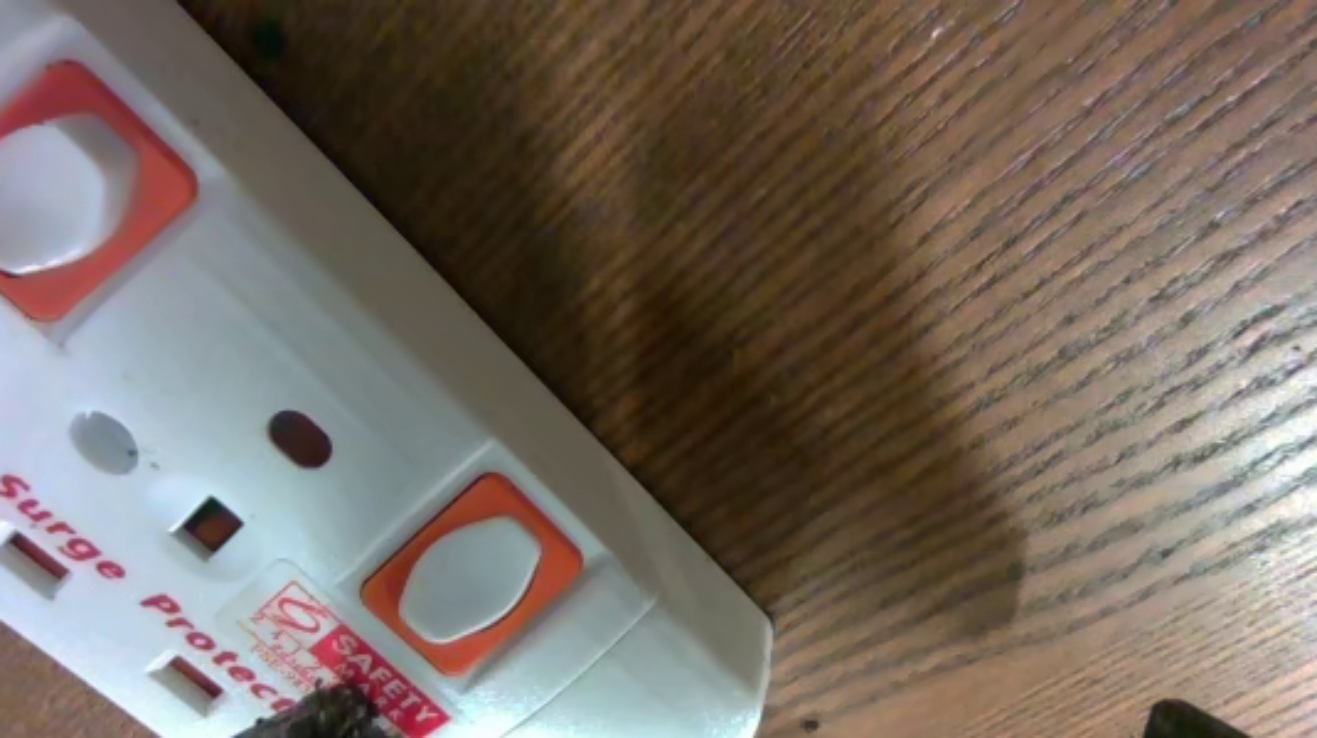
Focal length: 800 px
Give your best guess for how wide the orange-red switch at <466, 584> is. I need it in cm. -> 2.2
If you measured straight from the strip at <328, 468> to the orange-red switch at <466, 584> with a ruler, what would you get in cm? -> 1.9
